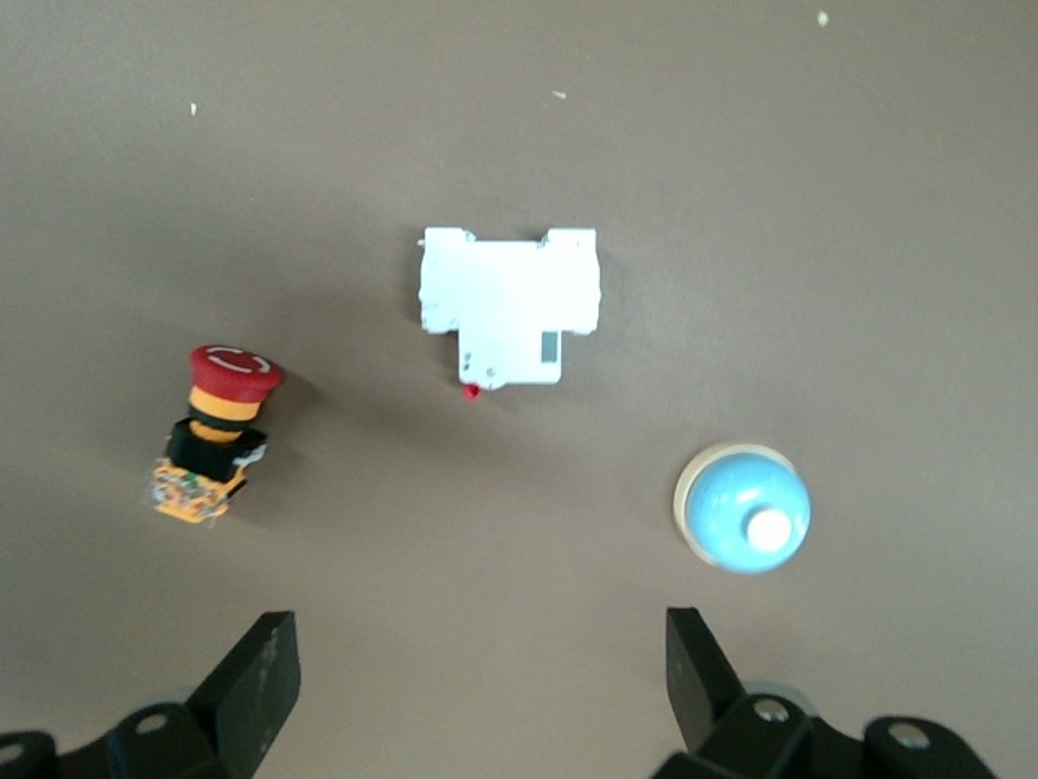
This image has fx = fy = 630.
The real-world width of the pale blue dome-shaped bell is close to 6.3 cm.
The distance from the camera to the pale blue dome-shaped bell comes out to 29.3 cm.
